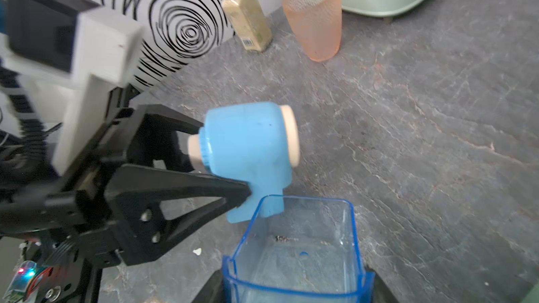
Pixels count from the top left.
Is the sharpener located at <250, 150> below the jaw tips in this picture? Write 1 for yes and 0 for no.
0.
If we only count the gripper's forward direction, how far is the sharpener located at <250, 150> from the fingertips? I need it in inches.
3.0 inches.
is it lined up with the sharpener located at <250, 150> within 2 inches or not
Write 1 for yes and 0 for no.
1
